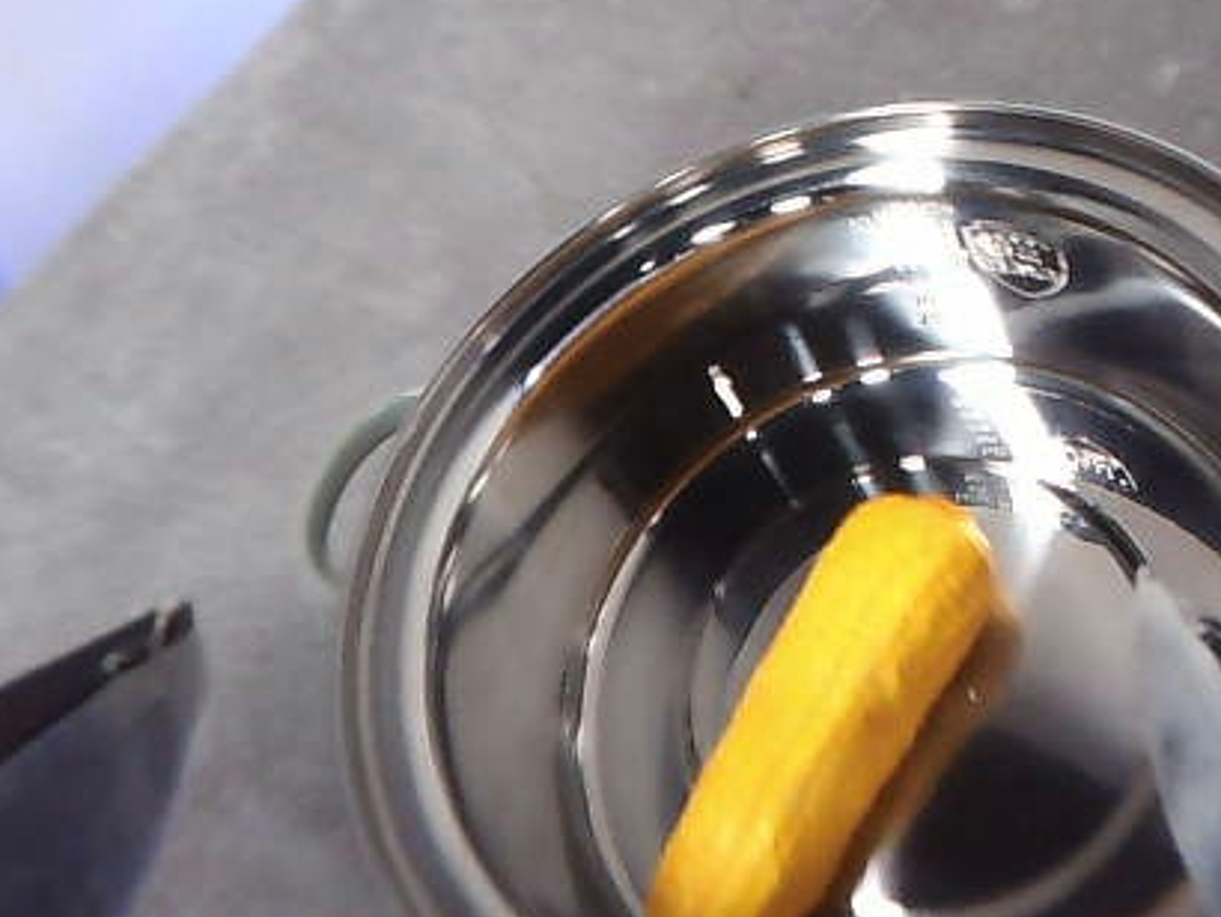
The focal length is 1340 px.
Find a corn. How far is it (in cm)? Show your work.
Pixel: (897, 599)
Endpoints: (740, 703), (885, 785)
Span in the image = sqrt((885 - 740)**2 + (785 - 703)**2) = 167 px
Actual span ~ 4.0 cm
Distance from the camera = focal length * actual span / span in the image = 1340 * 4.0 / 167 = 32.1 cm
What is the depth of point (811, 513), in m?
0.41
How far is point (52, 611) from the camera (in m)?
0.57
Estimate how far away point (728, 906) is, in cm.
29.9
